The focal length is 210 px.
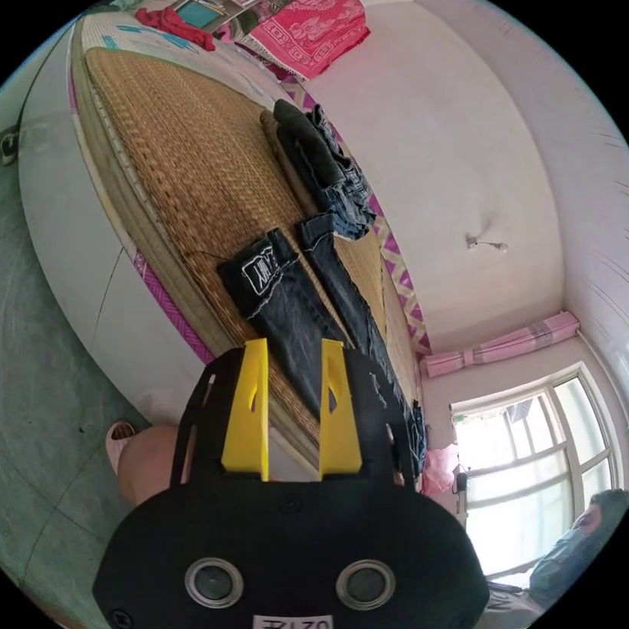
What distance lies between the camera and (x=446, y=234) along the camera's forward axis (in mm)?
2413

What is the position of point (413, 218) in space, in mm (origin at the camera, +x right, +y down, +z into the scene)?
(1245, -1208, 2433)

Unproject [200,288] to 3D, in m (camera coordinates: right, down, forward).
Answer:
(-0.135, -0.034, 0.235)

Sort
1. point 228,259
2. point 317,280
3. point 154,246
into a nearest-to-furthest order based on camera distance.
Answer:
1. point 154,246
2. point 228,259
3. point 317,280

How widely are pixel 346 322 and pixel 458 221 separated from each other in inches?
106.20

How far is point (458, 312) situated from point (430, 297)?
0.517 meters

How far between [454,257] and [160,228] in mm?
3172

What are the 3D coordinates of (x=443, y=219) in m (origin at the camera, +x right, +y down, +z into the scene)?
(1.619, -1.213, 2.327)

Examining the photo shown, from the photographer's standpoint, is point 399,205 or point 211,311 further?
point 399,205

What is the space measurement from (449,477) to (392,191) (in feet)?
10.480

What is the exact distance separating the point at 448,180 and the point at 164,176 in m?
2.944

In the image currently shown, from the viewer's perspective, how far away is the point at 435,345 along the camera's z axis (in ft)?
10.602

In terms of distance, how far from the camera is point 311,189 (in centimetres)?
59.3

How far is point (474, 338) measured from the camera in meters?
2.929

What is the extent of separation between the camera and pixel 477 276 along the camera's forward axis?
2.528 m

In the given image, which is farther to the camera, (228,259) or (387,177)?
(387,177)

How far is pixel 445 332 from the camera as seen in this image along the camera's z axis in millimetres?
3065

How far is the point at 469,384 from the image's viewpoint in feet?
8.244

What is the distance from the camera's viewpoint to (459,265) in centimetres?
254.9

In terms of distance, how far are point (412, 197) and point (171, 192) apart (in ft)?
9.152

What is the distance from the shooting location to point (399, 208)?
7.893 ft

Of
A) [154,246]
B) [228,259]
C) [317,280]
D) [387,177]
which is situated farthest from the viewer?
[387,177]

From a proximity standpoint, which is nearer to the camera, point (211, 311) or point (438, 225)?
point (211, 311)
